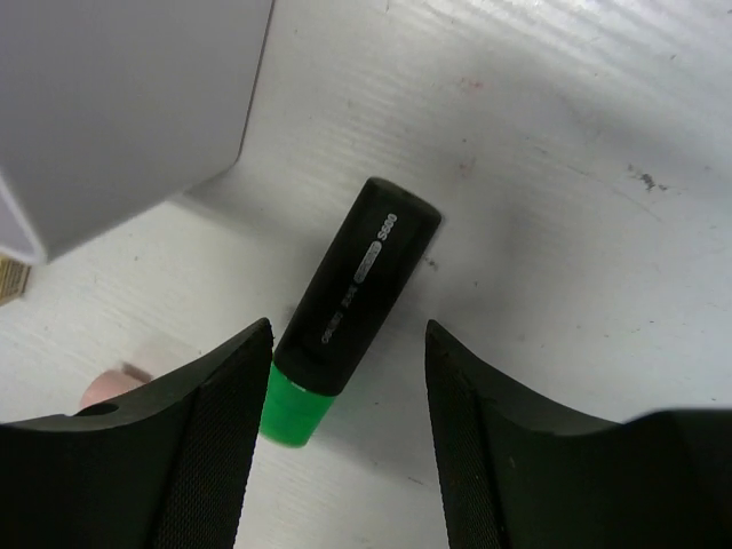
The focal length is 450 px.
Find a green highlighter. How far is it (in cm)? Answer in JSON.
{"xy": [390, 225], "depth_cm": 12.6}
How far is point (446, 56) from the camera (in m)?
0.113
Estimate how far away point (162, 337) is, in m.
0.181
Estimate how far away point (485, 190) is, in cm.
12.6
